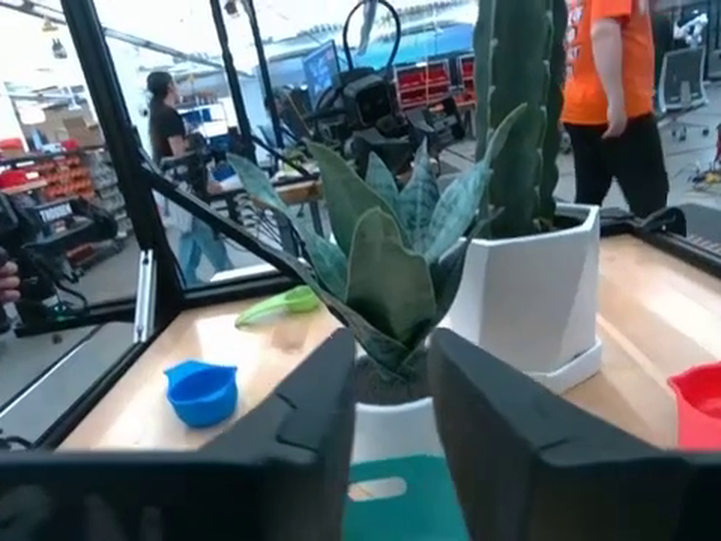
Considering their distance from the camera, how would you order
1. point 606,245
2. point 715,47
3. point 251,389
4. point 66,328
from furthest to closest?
1. point 715,47
2. point 66,328
3. point 606,245
4. point 251,389

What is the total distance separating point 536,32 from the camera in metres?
0.34

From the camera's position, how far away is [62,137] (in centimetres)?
433.8

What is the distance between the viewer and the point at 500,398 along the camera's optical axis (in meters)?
0.07

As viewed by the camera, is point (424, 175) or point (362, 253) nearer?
point (362, 253)

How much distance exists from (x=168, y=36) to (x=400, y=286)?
3.03m

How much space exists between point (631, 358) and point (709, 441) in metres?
0.14

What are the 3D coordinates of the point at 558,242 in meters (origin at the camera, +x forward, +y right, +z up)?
(0.347, 0.140, 0.020)

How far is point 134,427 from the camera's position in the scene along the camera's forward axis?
0.48m

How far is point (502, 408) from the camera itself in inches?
2.84

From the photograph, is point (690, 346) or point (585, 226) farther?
point (690, 346)

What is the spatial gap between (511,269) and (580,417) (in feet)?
0.96

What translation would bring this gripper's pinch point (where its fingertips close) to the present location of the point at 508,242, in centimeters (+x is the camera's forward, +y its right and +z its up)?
(23.4, 9.5, 3.8)

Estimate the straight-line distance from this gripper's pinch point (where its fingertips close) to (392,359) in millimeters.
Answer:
219

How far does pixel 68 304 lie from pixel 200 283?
0.24 metres

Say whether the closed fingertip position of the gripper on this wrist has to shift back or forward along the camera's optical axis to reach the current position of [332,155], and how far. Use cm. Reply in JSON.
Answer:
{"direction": "forward", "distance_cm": 15.2}

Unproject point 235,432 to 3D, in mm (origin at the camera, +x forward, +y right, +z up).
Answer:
(63, -16, -21)

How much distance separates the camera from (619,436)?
0.06m

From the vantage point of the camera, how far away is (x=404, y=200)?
356 mm

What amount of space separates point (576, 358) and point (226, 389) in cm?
30.5

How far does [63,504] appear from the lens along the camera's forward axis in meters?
0.03

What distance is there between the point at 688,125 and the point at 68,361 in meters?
5.97

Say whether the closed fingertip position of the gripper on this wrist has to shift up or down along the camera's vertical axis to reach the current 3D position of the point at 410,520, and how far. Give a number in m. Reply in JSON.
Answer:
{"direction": "down", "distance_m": 0.128}

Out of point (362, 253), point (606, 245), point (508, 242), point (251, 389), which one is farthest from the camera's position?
point (606, 245)

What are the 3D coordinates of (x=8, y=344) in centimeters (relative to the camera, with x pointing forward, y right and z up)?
(320.5, -237.2, -50.1)

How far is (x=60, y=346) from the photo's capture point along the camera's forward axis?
9.820ft

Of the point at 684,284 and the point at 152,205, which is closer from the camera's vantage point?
the point at 684,284
